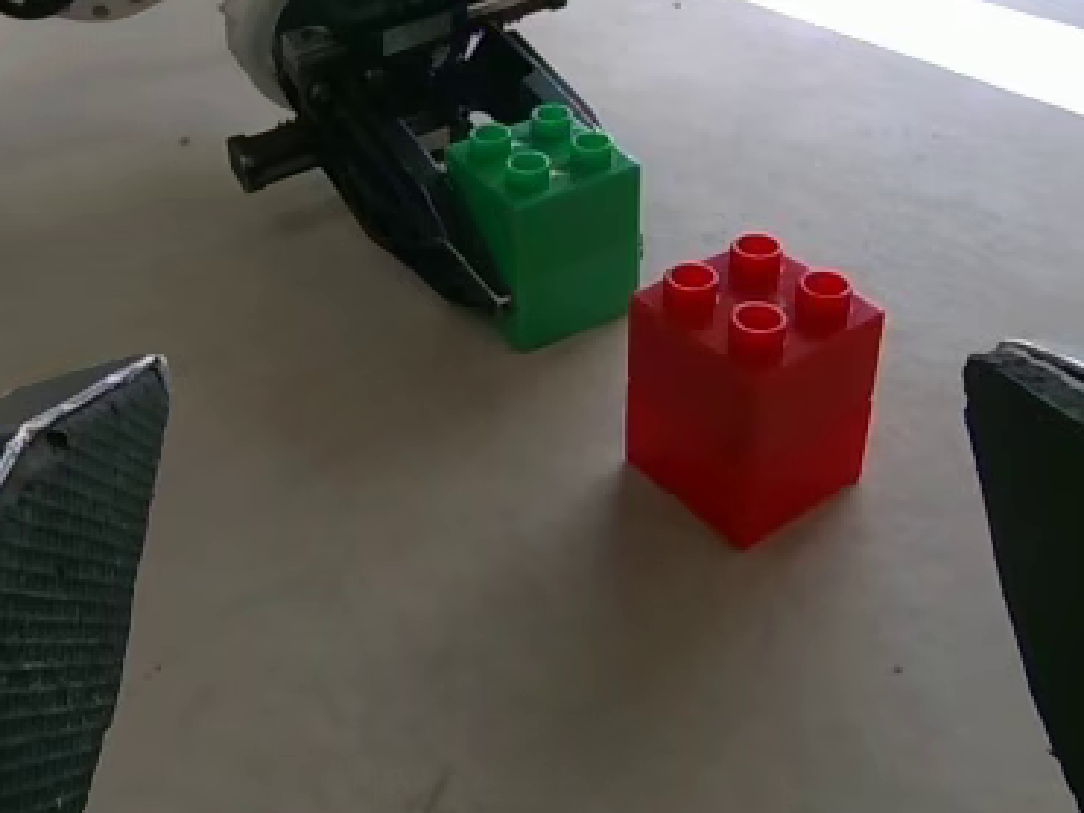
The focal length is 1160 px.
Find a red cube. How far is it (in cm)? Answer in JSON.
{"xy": [749, 378], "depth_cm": 18.5}
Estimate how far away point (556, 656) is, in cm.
18.5
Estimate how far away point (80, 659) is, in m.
0.08
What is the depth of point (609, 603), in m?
0.19
